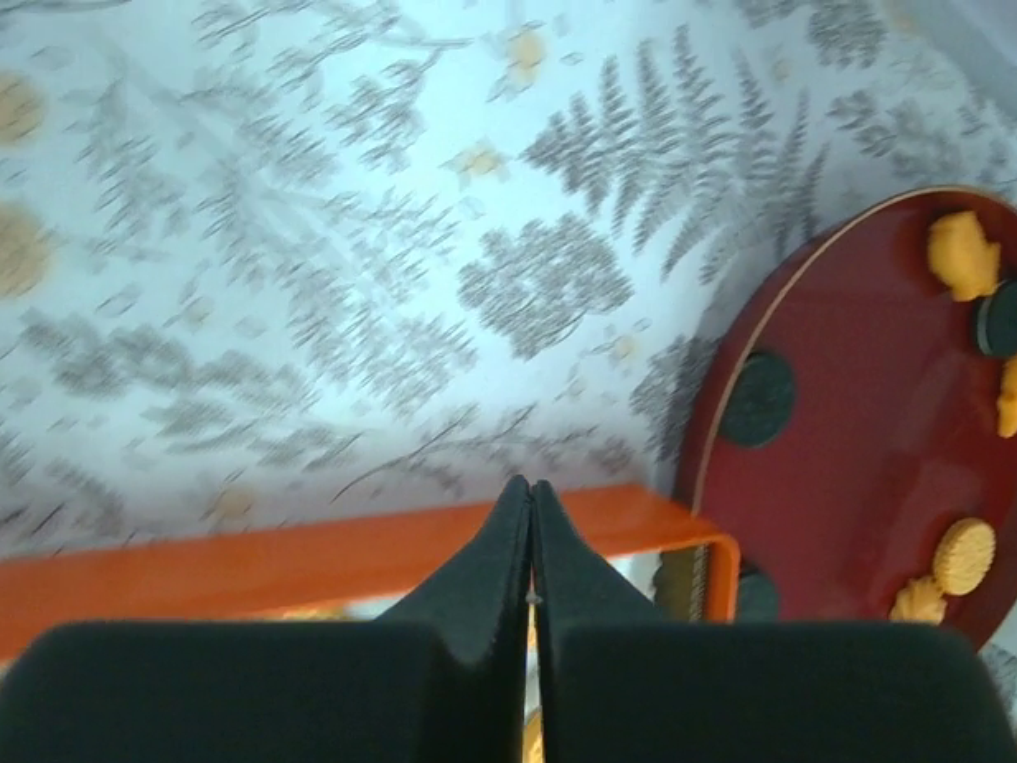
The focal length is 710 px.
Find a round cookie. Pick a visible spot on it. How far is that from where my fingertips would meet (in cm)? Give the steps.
Where the fingertips would meet: at (534, 493), depth ≈ 14.9 cm
Round cookie: at (965, 551), depth ≈ 43.2 cm
Ahead = object depth - fingertip depth = 43.2 - 14.9 = 28.3 cm
Right of the fingertips ≈ 26.1 cm
Down from the fingertips ≈ 7.2 cm
Total distance = sqrt(ahead^2 + right^2 + down^2) = sqrt(28.3^2 + 26.1^2 + 7.2^2) = 39.2 cm
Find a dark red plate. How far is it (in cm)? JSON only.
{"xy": [887, 462], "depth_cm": 40.1}
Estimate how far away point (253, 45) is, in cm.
22.0
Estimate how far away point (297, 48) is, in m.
0.226
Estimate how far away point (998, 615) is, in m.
0.448
